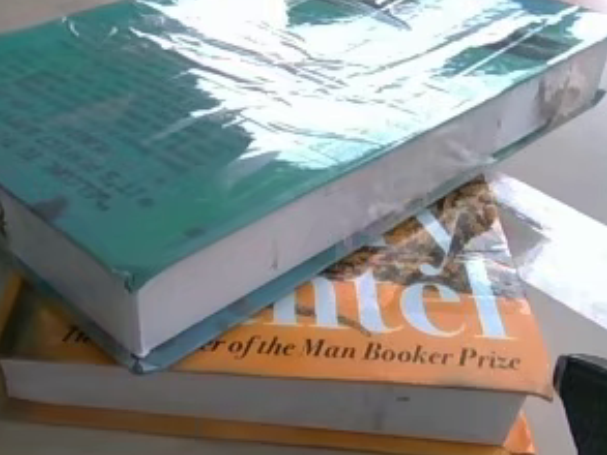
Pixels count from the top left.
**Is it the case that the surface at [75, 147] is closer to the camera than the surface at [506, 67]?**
Yes.

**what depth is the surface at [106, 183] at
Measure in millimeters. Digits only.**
230

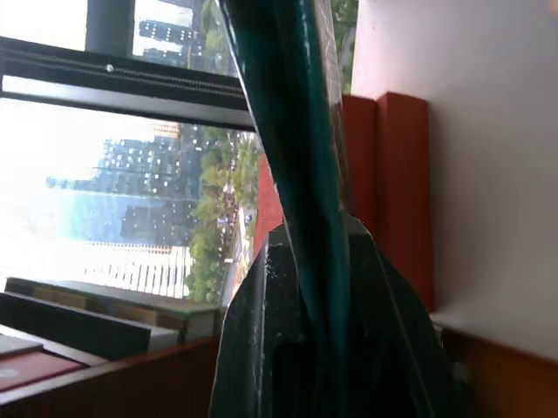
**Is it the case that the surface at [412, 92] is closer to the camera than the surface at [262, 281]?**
No.

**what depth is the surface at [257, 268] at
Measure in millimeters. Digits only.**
72

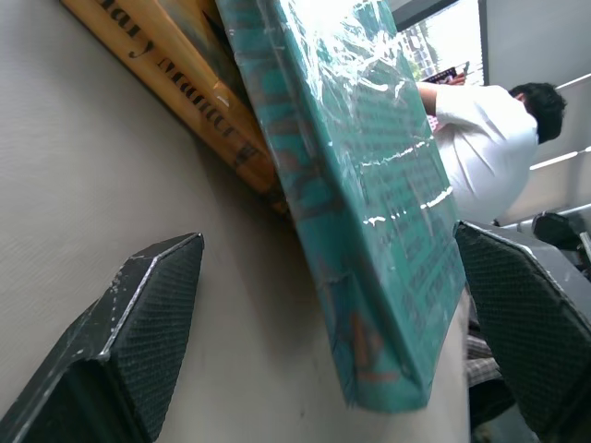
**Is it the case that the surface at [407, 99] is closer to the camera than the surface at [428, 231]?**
No.

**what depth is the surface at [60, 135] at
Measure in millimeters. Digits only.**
82

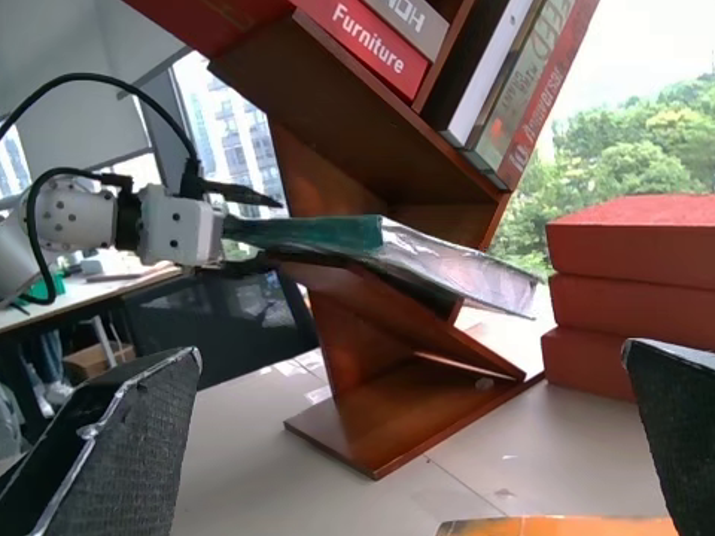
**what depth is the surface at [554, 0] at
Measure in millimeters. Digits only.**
474

